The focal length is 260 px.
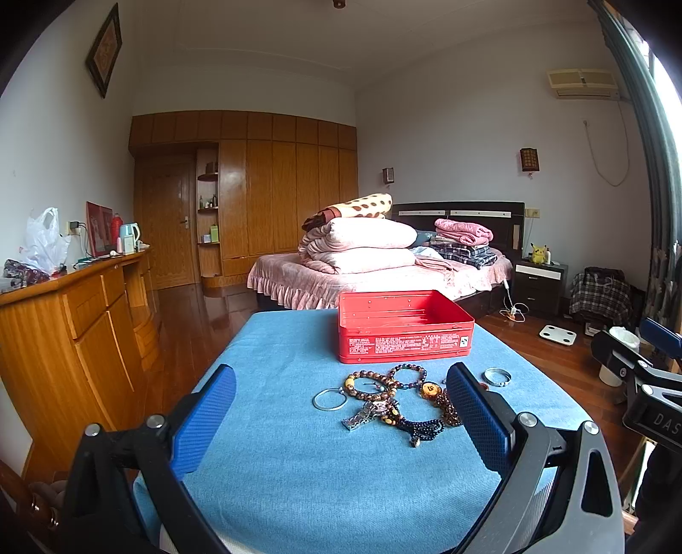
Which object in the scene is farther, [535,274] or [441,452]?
[535,274]

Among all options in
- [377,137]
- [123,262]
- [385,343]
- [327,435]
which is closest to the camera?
[327,435]

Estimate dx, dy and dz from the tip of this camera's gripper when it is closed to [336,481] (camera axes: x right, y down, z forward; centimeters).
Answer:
(-0.4, 15.4, 7.8)

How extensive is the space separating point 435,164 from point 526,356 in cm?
258.8

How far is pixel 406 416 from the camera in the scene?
0.995 feet

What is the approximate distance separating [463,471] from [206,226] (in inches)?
153.04

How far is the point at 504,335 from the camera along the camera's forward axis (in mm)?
1624

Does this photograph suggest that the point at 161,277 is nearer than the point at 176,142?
No

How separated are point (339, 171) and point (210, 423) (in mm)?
4431

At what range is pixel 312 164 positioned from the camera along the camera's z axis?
375.8 cm

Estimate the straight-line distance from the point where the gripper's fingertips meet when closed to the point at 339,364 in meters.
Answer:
0.326

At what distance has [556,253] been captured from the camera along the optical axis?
189.1 cm

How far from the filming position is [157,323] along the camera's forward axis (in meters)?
1.887

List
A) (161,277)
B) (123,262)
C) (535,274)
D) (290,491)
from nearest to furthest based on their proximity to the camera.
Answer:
(290,491) → (123,262) → (535,274) → (161,277)

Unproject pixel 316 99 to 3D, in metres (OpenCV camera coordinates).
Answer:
(-0.406, -3.169, 3.487)

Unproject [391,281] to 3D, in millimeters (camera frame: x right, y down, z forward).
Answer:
(268, -50, 1390)

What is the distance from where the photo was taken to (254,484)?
197mm

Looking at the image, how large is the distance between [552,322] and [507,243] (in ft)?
3.183

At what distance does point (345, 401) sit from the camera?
1.113ft

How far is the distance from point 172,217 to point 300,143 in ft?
7.436

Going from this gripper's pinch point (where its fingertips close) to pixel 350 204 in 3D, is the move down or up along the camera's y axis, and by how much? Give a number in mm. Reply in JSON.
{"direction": "up", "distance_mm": 545}

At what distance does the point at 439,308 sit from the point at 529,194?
2405 millimetres

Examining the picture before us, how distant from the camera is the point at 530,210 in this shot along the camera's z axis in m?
2.054

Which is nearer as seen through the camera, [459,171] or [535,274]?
[535,274]

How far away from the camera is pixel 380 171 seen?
3.749 m

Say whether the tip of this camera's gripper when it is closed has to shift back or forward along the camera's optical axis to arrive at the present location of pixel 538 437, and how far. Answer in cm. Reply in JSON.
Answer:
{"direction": "back", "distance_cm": 7.9}

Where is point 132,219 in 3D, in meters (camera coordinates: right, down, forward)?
(-3.083, -1.054, 2.867)
